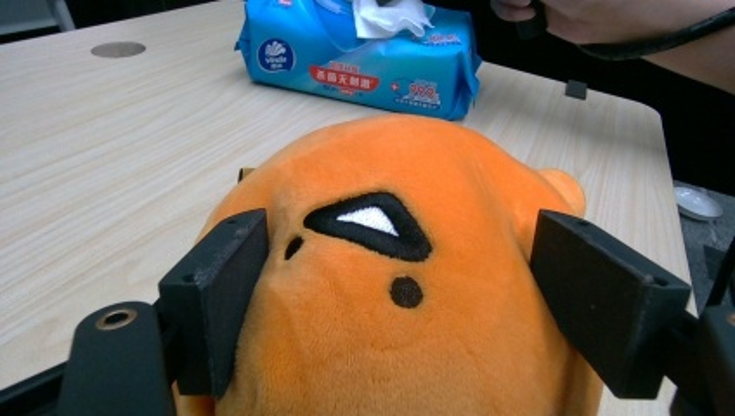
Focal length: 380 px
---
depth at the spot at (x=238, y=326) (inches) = 2.9
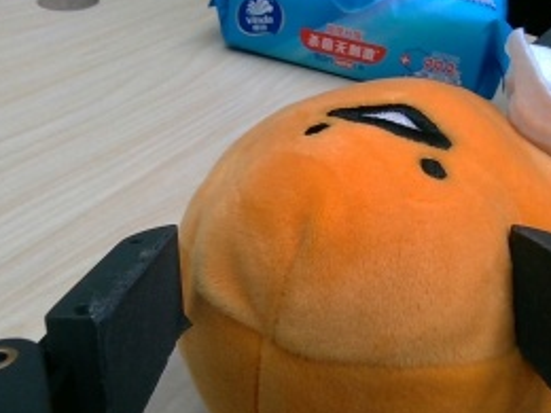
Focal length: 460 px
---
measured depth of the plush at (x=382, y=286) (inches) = 2.9
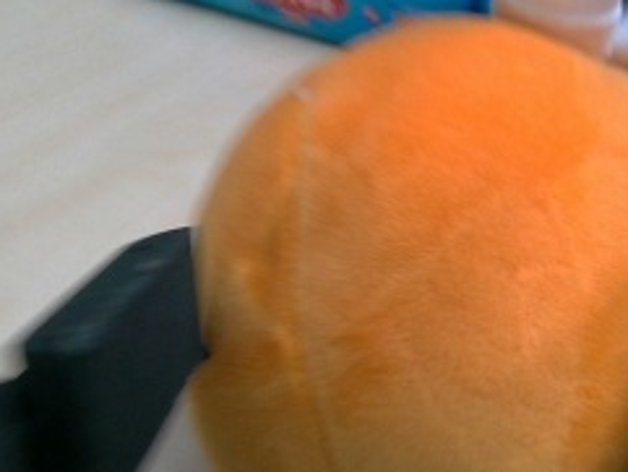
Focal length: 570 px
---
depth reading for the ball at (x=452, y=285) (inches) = 3.0
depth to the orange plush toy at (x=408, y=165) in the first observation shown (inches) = 3.6
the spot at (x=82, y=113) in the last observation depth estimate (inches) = 9.7
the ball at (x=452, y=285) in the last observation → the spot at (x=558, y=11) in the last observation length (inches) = 3.0
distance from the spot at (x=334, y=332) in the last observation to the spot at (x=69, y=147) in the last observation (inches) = 7.4
